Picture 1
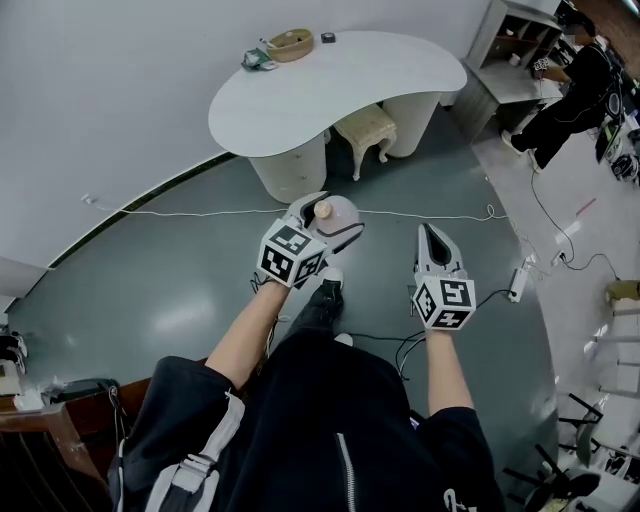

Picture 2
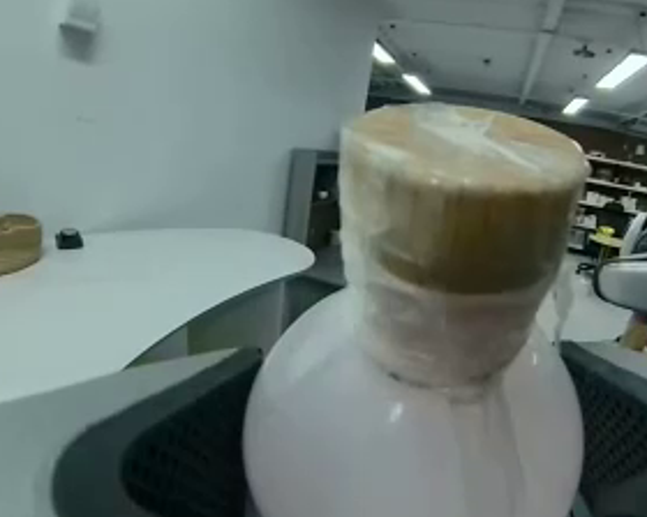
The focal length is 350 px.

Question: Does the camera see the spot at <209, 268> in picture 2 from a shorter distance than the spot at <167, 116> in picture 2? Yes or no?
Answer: Yes.

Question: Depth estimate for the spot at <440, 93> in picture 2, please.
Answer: The spot at <440, 93> in picture 2 sits about 14.7 ft away.

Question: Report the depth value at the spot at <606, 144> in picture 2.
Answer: Roughly 12.8 ft from the viewpoint.

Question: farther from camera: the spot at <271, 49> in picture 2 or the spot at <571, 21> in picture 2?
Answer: The spot at <571, 21> in picture 2.

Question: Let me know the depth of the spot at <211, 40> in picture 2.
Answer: Its depth is about 3.6 ft.

